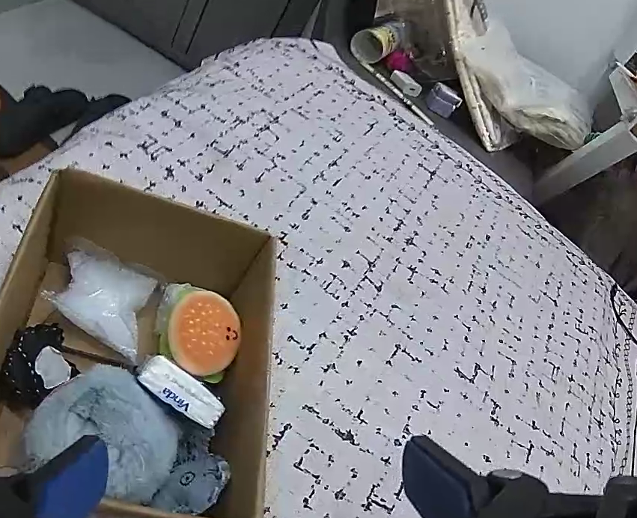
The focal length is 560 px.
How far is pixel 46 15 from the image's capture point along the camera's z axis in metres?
1.375

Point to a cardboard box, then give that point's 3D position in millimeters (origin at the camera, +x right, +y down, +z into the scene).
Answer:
(256, 329), at (-38, 43, 341)

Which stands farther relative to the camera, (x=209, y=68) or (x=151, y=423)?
(x=209, y=68)

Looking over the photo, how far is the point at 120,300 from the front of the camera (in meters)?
0.351

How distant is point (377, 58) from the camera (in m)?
0.942

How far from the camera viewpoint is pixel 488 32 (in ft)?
3.061

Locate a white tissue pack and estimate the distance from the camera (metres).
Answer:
(181, 397), 0.299 metres

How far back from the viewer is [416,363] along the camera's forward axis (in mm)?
482

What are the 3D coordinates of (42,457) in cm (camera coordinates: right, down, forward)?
(-14.1, 10.1, 24.8)

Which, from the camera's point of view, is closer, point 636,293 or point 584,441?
point 584,441

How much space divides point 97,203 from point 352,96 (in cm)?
47.8

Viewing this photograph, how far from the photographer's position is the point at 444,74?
0.937 metres

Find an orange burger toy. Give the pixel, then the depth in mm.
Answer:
(203,329), 346 mm

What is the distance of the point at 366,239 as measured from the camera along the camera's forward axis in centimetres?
56.7

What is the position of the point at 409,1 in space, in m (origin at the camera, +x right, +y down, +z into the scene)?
(0.177, -0.477, 0.951)

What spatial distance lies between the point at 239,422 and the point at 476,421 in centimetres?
25.1

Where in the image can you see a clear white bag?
(106,299)

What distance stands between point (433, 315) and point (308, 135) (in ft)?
0.822

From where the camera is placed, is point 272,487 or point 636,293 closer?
point 272,487

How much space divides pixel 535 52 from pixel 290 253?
0.911 meters

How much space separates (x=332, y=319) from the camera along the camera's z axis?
47.1 cm

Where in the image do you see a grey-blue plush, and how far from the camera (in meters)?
(114, 419), 0.274 meters
